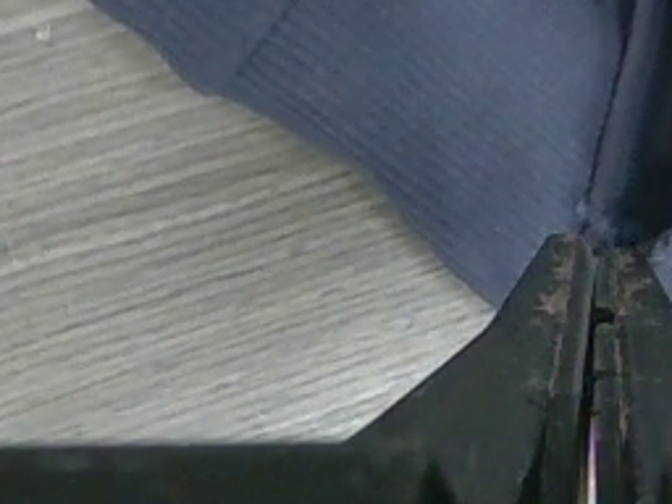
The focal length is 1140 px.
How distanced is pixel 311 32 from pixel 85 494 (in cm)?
15.8

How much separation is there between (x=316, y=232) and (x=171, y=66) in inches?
1.42

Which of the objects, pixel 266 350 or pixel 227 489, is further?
pixel 266 350

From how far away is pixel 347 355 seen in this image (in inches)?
8.06

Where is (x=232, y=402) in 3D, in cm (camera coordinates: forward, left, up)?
(20.5, 1.6, -2.5)

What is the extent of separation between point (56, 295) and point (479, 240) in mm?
68

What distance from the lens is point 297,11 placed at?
18.8 cm

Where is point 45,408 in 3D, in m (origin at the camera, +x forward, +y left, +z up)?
(0.202, 0.045, -0.024)

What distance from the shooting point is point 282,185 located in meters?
0.197

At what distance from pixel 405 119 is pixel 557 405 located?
0.110 meters

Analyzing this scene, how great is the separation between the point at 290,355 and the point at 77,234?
0.130ft

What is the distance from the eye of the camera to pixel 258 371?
20.4 cm

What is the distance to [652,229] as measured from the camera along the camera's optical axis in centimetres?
19.4

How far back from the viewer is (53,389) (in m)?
0.202

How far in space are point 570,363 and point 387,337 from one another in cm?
10.9

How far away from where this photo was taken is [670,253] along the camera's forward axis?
18.5cm

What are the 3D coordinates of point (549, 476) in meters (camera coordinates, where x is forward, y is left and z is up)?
(0.076, -0.014, -0.015)

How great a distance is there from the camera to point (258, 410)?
0.206 m

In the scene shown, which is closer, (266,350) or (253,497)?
(253,497)

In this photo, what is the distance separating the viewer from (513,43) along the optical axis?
19.0 centimetres
